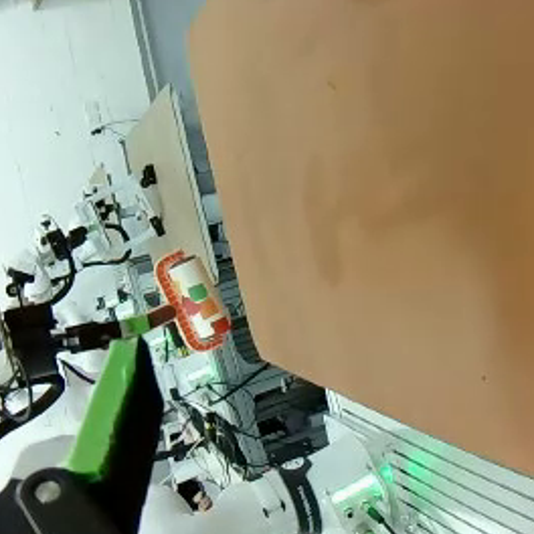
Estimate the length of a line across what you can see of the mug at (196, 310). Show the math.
True span ≈ 13.7 cm
Opposite edges: (171, 253), (214, 349)
Span in pixels = sqrt((214 - 171)^2 + (349 - 253)^2) = 105 px
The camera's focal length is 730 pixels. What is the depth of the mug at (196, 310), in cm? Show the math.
Distance = focal length * true span / span in pixels = 730 * 13.7 / 105 = 95.2 cm
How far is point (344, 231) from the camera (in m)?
0.80
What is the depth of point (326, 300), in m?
0.90
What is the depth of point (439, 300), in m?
0.65
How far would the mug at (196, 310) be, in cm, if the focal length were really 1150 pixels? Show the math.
Distance = focal length * true span / span in pixels = 1150 * 13.7 / 105 = 150.0 cm
